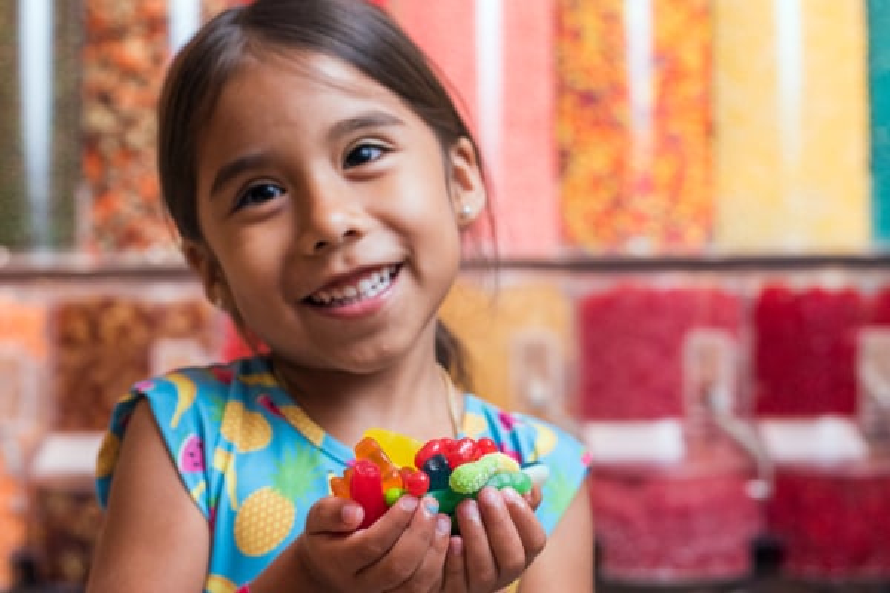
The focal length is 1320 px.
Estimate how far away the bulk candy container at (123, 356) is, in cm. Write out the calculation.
Edge pixels: (53, 346), (214, 346)
True span: about 19.4 cm
Apparent span = 214 - 53 = 161 px
Distance from the camera = focal length * true span / apparent span = 1320 * 19.4 / 161 = 159.1 cm
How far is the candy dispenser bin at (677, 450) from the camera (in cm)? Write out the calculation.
Edge pixels: (654, 288), (683, 578)
True span: about 35.6 cm
Apparent span = sqrt((683 - 654)^2 + (578 - 288)^2) = 291 px
Distance from the camera = focal length * true span / apparent span = 1320 * 35.6 / 291 = 161.5 cm
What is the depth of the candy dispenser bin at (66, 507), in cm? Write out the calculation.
Edge pixels: (67, 432), (60, 582)
True span: about 18.0 cm
Apparent span = sqrt((67 - 60)^2 + (582 - 432)^2) = 150 px
Distance from the camera = focal length * true span / apparent span = 1320 * 18.0 / 150 = 158.4 cm
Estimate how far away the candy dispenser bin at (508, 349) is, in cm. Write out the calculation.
Edge pixels: (540, 281), (540, 416)
True span: about 16.8 cm
Apparent span = 416 - 281 = 135 px
Distance from the camera = focal length * true span / apparent span = 1320 * 16.8 / 135 = 164.3 cm
